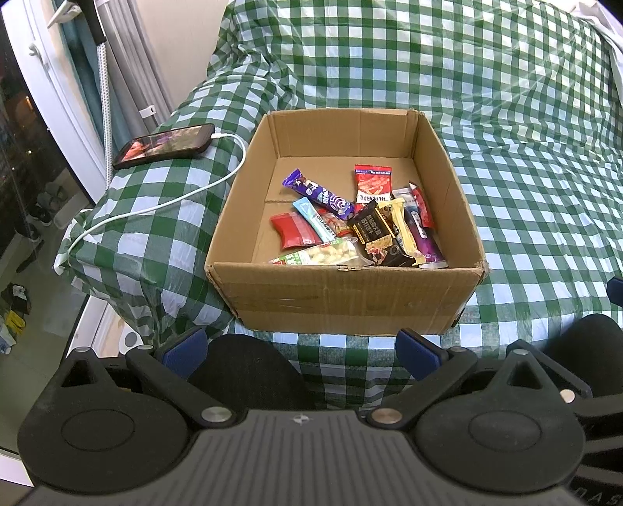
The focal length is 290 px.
(1) Which one is more in the foreground, the green-and-white checked cover seen at (525, 187) or the yellow wafer bar seen at (402, 226)?
Solution: yellow wafer bar
(2) Which one is more in the foreground, the smartphone seen at (166, 145) or the open cardboard box seen at (342, 296)?
Solution: open cardboard box
(3) Which one is more in the foreground, the surface at (210, 254) or the black-and-gold packet seen at (375, 234)?
Solution: surface at (210, 254)
